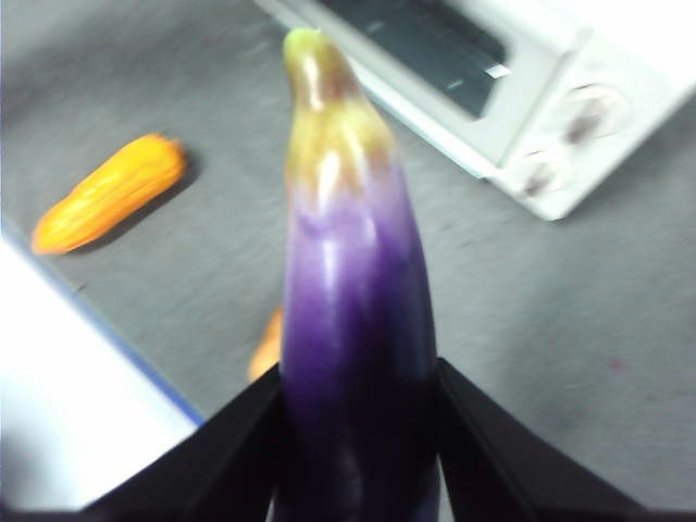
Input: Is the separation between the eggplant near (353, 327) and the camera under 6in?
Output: yes
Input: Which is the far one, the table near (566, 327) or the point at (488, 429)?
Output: Of the table near (566, 327) and the point at (488, 429), the more remote from the camera is the table near (566, 327).
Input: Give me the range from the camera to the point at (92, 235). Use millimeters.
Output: Looking through the camera, the point at (92, 235) is about 408mm away.
